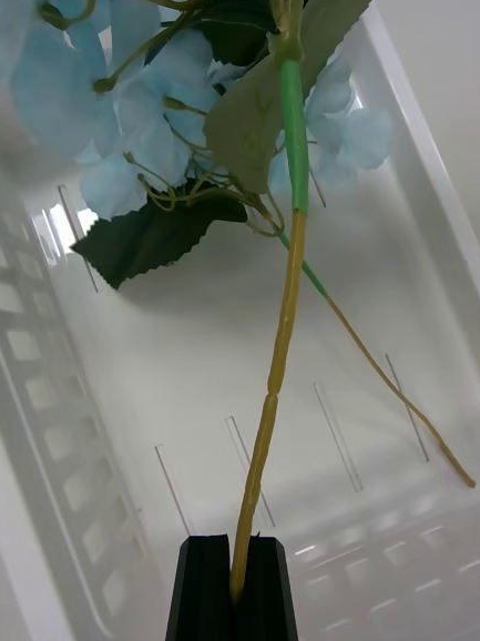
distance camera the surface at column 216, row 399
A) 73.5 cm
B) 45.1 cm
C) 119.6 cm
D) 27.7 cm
D
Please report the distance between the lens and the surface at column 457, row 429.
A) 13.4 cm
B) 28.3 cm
B
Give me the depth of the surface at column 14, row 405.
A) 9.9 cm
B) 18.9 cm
B
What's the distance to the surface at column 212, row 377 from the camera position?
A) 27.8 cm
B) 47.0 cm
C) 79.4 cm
A
